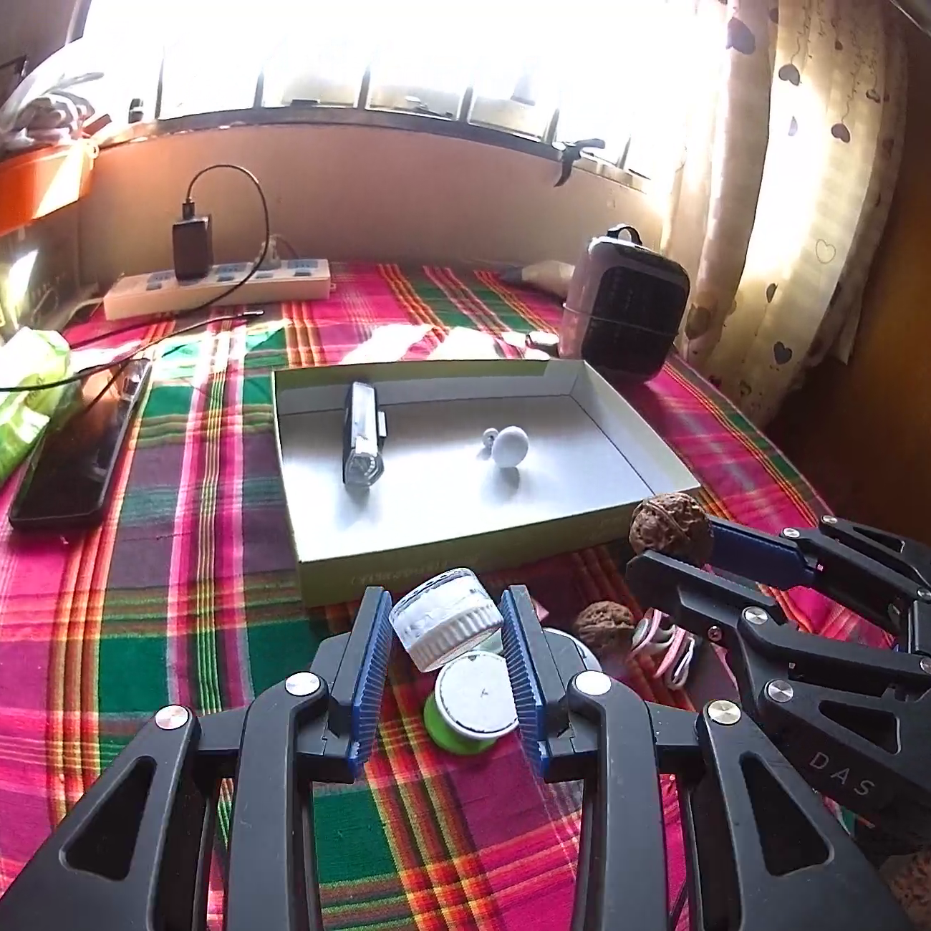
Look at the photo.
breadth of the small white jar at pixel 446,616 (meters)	0.025
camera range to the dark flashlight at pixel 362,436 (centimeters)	23.1
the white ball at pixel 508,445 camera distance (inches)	10.4
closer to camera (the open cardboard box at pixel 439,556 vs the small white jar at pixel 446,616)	small white jar
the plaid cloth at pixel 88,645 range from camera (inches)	5.6
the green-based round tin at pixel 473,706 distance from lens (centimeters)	13.8
